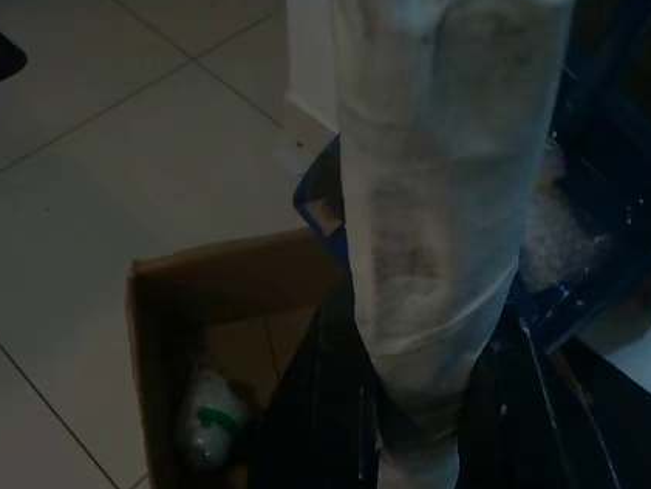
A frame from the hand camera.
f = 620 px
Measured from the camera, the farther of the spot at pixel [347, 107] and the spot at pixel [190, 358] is the spot at pixel [190, 358].
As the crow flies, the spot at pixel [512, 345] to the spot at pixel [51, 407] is 32 in.
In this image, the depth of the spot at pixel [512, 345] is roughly 3 in.
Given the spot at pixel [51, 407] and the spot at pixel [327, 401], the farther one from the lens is the spot at pixel [51, 407].
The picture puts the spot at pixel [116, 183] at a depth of 36 in.
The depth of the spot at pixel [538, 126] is 2 in.
